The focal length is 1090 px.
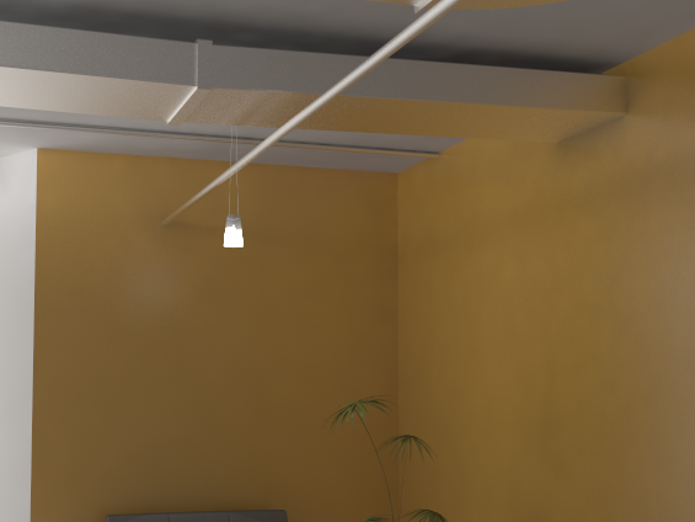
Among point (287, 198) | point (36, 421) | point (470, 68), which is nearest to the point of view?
point (470, 68)

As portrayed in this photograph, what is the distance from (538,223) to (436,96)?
2.16 metres

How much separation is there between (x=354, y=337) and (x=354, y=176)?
1.82 meters

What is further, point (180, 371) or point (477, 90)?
point (180, 371)

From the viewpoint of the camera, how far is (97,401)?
11103mm

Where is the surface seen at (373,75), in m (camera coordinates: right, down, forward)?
(0.18, -1.30, 7.79)

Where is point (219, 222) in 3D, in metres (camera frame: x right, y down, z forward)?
(-1.39, -0.42, 11.79)

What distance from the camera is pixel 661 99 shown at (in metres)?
8.13

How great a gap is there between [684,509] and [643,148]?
2.64m

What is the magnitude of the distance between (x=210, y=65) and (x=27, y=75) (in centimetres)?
120

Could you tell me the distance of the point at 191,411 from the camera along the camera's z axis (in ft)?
37.5

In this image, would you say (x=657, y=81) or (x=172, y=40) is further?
(x=657, y=81)

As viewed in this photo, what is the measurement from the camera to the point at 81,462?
36.0 ft

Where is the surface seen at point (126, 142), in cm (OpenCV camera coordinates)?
(-224, -120, 1098)

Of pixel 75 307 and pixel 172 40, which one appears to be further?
pixel 75 307

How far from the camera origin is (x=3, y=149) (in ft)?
36.9

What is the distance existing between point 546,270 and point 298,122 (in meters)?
3.14

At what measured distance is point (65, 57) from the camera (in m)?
7.03

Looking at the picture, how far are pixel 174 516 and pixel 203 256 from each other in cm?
276

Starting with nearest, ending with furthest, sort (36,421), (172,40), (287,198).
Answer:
(172,40) < (36,421) < (287,198)

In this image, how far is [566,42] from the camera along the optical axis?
808cm

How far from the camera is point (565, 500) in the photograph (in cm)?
901

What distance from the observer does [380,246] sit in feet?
40.8
